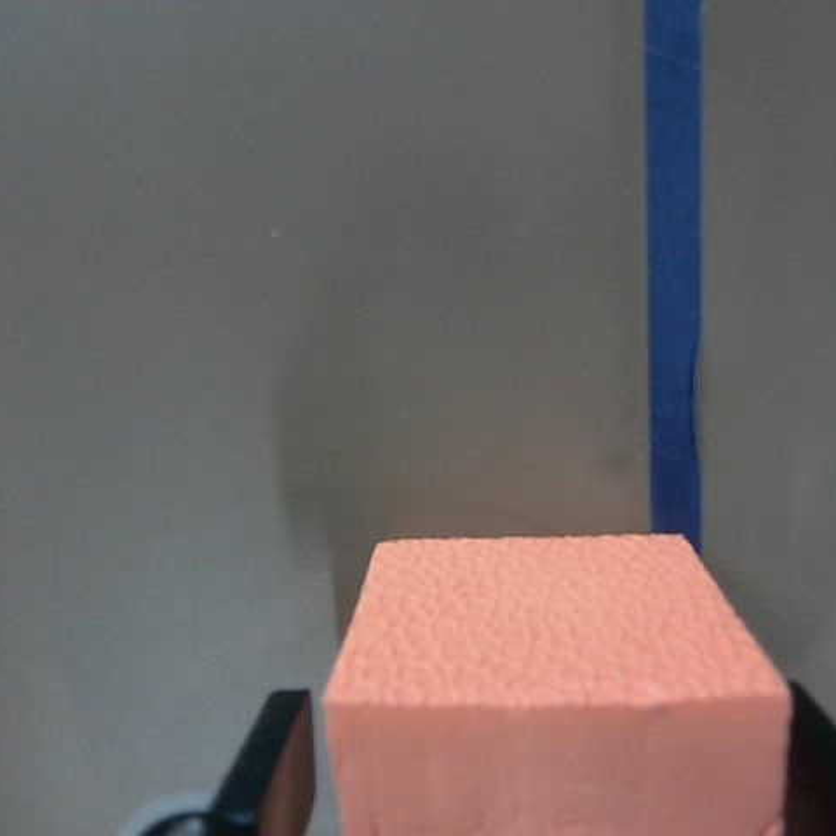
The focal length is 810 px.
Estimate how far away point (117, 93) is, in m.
0.145
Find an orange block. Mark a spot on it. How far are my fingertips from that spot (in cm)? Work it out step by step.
Where the fingertips would meet: at (530, 712), depth ≈ 16.0 cm
Orange block: at (558, 688), depth ≈ 10.5 cm
Ahead = object depth − fingertip depth = 10.5 − 16.0 = -5.5 cm
Right of the fingertips ≈ -0.1 cm
Down from the fingertips ≈ -2.3 cm
Distance = √(ahead² + right² + down²) = √((-5.5)² + (-0.1)² + (-2.3)²) = 6.0 cm
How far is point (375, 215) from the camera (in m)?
0.149
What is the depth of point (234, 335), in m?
0.153
